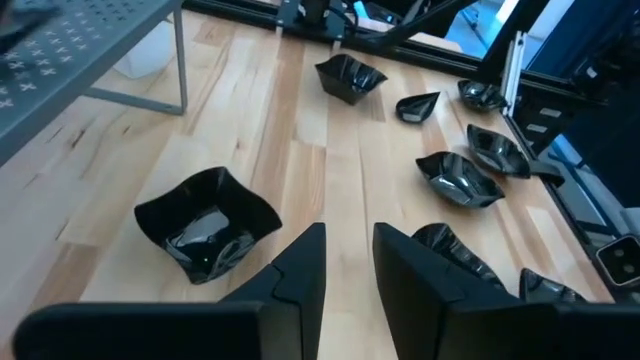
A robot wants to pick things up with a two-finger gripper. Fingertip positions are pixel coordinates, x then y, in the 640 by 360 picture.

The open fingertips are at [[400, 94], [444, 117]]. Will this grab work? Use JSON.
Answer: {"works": true}

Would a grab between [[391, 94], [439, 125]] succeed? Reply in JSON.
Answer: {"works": true}

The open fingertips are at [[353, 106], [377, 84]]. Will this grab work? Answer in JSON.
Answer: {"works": true}

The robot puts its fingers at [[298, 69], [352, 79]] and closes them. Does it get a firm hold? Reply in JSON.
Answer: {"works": false, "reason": "finger_hits_object"}

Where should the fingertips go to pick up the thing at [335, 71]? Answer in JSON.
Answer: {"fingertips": [[314, 76], [366, 103]]}

